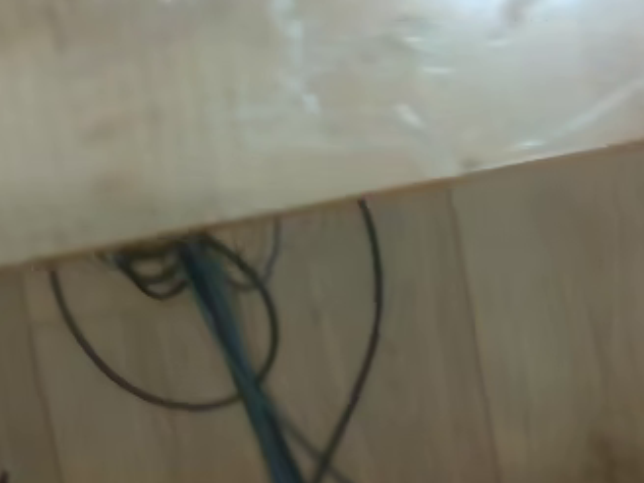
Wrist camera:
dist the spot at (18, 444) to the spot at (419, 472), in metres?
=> 0.352 metres
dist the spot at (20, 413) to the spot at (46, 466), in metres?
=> 0.052 metres
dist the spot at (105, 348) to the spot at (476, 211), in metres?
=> 0.343 metres
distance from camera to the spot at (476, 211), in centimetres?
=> 103.4 centimetres
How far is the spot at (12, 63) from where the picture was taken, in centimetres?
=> 30.8 centimetres
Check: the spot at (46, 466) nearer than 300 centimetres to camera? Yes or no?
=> yes
